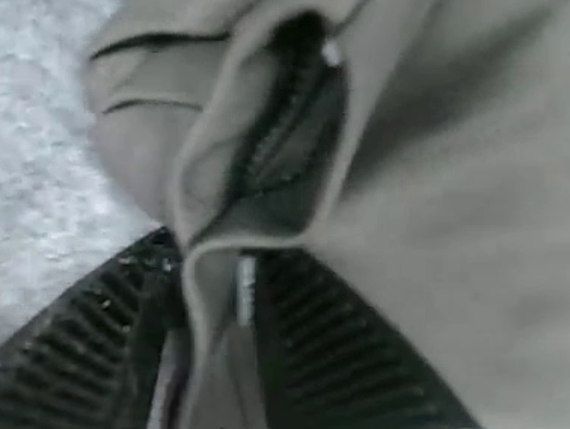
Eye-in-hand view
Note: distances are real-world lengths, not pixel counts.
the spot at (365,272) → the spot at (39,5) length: 7.3 centimetres
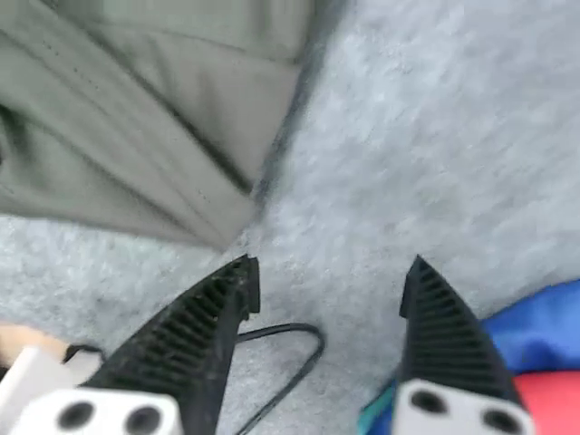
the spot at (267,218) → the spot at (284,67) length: 6.2 centimetres
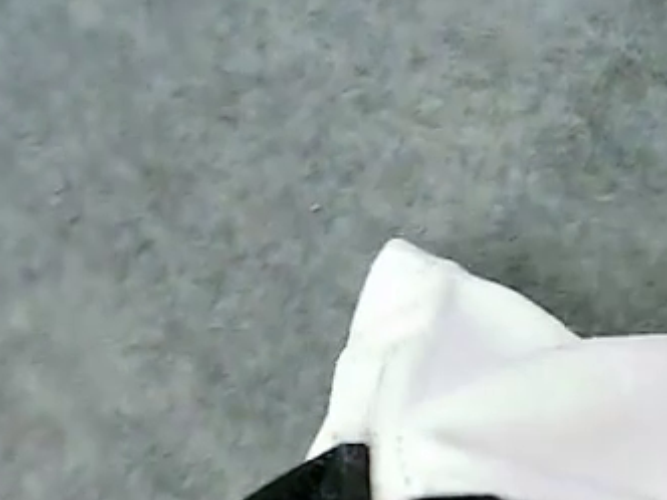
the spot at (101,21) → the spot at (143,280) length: 6.5 centimetres
